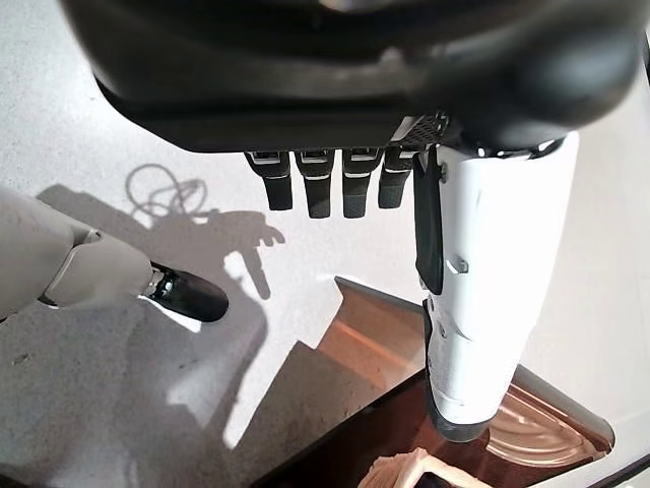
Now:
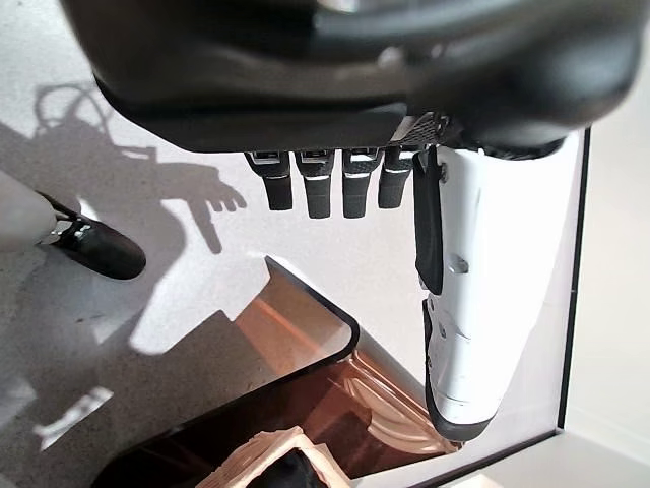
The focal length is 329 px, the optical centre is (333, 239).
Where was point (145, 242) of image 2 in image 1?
[224, 283]
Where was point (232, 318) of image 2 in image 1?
[314, 345]
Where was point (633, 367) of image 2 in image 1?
out of view
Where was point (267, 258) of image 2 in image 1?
[337, 278]
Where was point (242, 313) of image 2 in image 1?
[323, 338]
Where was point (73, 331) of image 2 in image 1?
[177, 378]
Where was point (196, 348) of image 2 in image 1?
[287, 379]
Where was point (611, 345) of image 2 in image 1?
out of view
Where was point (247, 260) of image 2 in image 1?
[318, 285]
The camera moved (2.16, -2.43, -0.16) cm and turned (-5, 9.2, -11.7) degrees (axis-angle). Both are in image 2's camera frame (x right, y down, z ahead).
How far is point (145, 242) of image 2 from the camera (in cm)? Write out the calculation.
Match in image 1: (224, 283)
Lens distortion: small
Without the rotation = (224, 283) rotated by (5, -9.2, 11.7) degrees = (158, 226)
Shift in y = 226 - 242 = -16 px
Pixels from centre = 226 - 239 = -13 px
Depth = (focal length · move down - pixels from centre · move ahead) / shift = (329 · (-2.43) - (-13) · (-0.16)) / (-16) = (-799.47 - 2.08) / (-16) = -801.55 / (-16) = 50.1 cm
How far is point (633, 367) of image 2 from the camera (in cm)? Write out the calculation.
Match in image 1: out of view, so can't triangulate
Depth by eye ≈ 114.1 cm
